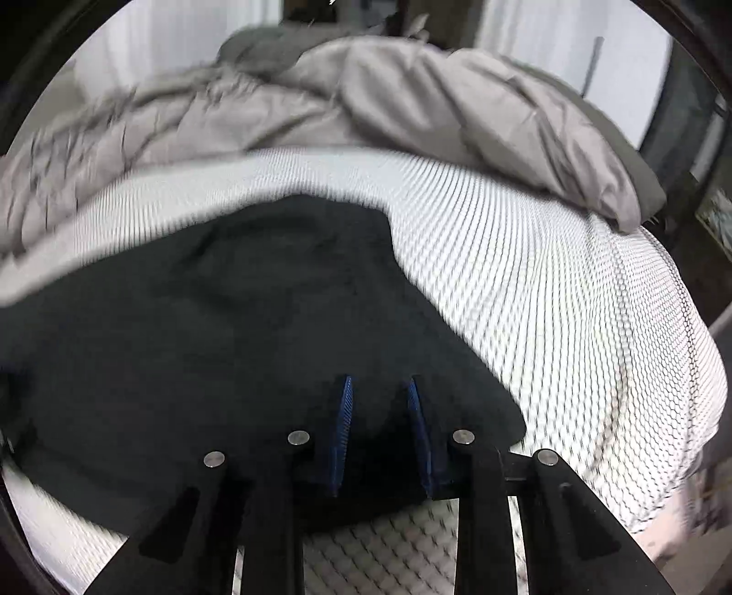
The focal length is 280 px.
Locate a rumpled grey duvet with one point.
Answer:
(366, 110)

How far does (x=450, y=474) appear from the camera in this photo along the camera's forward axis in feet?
0.239

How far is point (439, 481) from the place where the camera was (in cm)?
7.0

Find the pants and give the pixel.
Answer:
[229,330]

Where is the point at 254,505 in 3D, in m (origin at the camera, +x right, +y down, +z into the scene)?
(-0.032, 0.049, 0.055)

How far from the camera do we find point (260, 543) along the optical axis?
4.3 centimetres

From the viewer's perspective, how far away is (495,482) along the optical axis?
0.064 meters

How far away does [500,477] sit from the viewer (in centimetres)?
6.6

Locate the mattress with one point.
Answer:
(572, 298)

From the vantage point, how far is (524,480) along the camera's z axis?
68 millimetres

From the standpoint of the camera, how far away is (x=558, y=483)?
6.0 centimetres

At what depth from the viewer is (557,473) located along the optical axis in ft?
0.211

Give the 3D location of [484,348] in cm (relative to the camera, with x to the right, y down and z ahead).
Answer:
(6.3, 2.0, 15.6)
